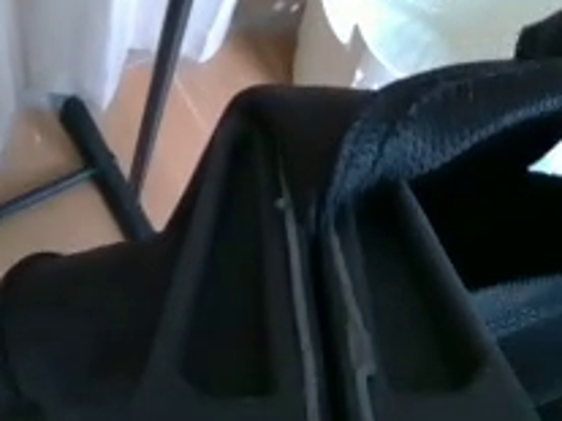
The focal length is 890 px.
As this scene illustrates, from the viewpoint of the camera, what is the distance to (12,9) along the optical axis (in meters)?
1.103

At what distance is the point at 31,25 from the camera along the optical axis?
1.181 m

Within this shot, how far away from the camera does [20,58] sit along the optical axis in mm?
1239

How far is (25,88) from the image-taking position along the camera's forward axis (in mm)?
1316

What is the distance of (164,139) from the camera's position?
4.650 feet

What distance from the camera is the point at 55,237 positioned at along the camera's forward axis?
131.1cm

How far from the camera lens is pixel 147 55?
4.739ft

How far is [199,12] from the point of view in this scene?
4.326 feet
